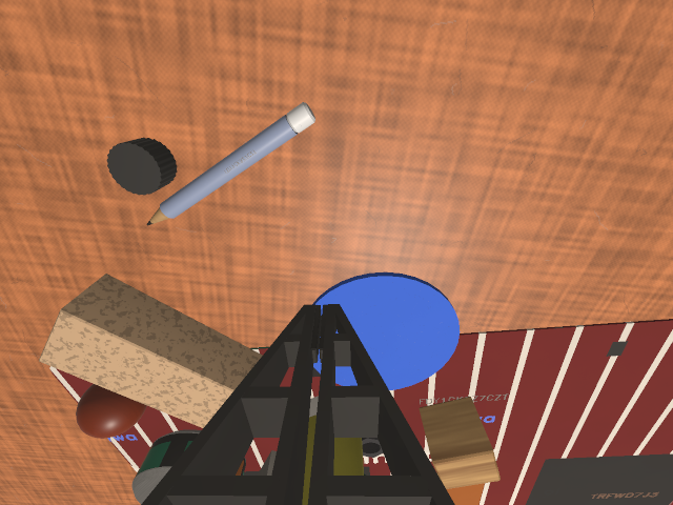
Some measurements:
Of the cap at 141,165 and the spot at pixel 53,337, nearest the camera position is the cap at 141,165.
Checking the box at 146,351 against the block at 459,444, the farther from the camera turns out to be the block.
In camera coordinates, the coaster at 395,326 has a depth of 19 cm.
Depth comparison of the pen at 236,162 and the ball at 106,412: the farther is the ball.
